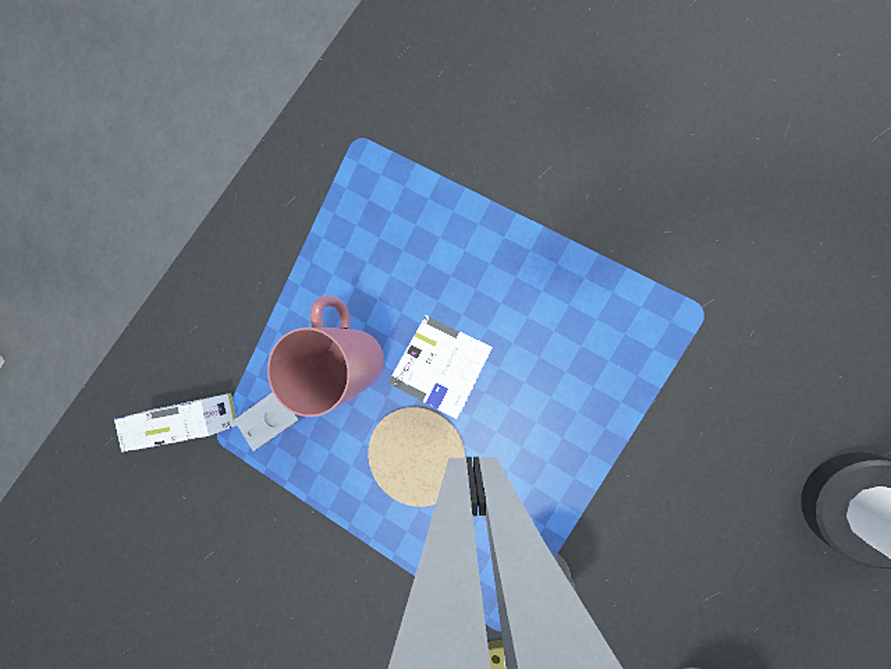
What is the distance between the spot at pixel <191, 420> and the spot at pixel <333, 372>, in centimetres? 15
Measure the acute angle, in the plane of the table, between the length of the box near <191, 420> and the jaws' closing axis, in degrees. 11
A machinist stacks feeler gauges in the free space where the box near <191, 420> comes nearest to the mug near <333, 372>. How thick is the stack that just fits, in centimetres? 12
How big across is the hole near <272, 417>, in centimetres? 2
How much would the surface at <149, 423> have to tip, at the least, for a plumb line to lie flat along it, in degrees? 90
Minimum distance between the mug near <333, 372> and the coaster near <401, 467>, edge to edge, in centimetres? 4
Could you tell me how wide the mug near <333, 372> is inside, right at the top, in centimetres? 7
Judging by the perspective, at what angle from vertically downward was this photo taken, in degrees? 12
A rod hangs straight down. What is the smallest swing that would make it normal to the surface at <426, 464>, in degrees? 0
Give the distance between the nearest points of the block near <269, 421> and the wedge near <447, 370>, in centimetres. 11
